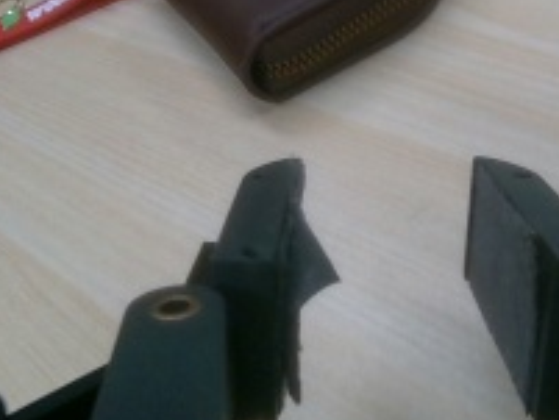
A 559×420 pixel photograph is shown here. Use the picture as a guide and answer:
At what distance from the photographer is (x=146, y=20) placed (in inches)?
9.40

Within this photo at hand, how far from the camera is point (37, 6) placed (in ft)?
0.855

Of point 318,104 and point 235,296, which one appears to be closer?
point 235,296

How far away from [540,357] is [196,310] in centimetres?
4.2

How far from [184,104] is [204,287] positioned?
0.460 ft

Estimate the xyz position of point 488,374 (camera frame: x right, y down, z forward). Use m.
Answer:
(0.043, 0.034, 0.124)

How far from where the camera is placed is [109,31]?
9.58 inches

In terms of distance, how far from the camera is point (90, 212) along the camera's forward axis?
0.192m

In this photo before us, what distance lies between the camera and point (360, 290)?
0.475 feet

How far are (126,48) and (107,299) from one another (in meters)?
0.106

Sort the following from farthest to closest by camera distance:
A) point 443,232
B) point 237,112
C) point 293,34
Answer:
1. point 237,112
2. point 293,34
3. point 443,232

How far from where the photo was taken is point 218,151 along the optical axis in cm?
18.6

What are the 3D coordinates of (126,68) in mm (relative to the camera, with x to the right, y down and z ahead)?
(-56, -53, 226)

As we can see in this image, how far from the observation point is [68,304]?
6.90 inches

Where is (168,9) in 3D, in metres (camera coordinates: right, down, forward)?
(-0.044, -0.079, 0.238)

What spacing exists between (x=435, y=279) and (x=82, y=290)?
0.098m

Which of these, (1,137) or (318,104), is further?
(1,137)

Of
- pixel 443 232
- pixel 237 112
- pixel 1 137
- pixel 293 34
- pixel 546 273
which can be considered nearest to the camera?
pixel 546 273

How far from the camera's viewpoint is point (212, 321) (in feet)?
0.221

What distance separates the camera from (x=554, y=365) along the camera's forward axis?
0.240 ft

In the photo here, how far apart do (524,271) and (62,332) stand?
13.2 centimetres

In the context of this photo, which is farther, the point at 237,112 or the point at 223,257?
the point at 237,112

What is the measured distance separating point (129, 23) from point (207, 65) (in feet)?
0.172
